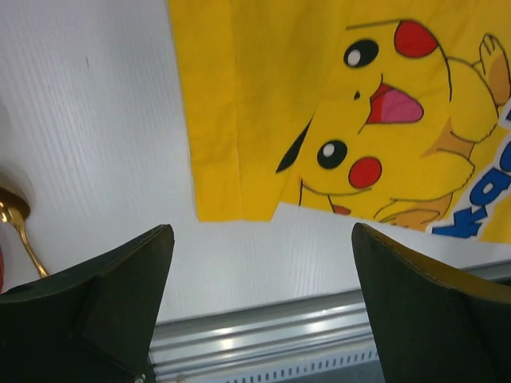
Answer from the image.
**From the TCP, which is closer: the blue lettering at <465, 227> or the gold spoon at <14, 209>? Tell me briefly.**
The gold spoon — that one's closer.

